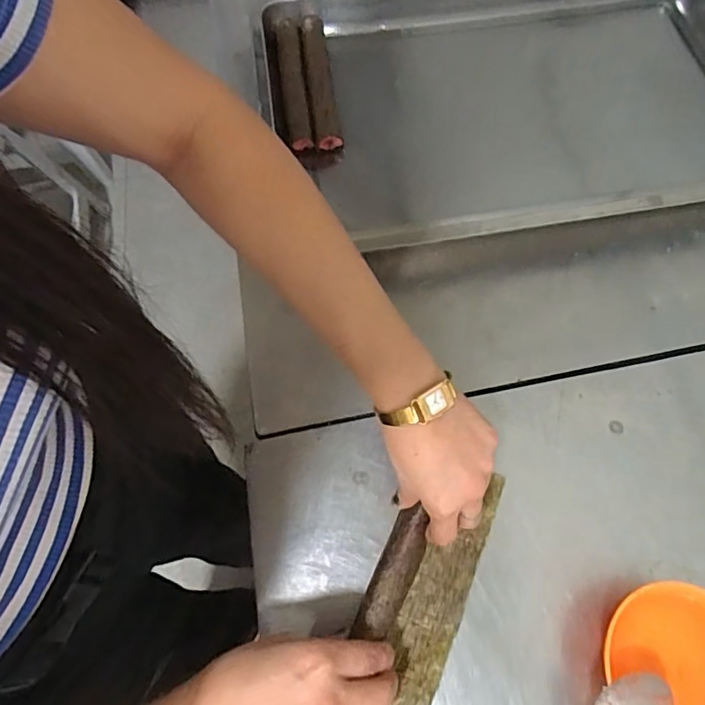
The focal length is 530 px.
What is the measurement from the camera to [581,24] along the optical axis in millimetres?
639

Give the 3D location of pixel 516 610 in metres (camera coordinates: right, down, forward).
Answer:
(0.126, 0.192, 0.415)

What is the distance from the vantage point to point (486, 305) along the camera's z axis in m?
0.508

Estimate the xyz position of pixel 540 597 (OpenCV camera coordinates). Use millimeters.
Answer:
(145, 185, 419)

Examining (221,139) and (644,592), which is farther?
(644,592)

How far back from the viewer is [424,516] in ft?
1.349

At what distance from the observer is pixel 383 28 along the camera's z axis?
0.650m

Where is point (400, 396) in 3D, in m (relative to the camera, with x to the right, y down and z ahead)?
(0.032, 0.026, 0.340)

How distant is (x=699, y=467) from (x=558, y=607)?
0.539 feet

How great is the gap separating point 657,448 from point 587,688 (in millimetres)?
188

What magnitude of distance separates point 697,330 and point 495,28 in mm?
449

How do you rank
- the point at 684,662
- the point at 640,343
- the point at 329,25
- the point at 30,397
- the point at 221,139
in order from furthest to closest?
the point at 329,25 > the point at 640,343 > the point at 684,662 > the point at 221,139 > the point at 30,397

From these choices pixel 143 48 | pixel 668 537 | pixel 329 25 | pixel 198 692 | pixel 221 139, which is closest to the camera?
pixel 143 48

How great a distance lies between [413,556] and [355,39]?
2.033 feet

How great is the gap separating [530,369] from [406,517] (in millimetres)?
174

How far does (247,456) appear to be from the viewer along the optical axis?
0.475m

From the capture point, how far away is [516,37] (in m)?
0.644

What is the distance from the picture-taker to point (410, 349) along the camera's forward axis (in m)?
0.341

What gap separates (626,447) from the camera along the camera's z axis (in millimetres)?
448

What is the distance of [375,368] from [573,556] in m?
0.238

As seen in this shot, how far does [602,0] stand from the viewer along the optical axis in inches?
24.62

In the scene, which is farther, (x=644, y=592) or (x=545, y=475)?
(x=545, y=475)

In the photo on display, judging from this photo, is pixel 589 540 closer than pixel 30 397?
No
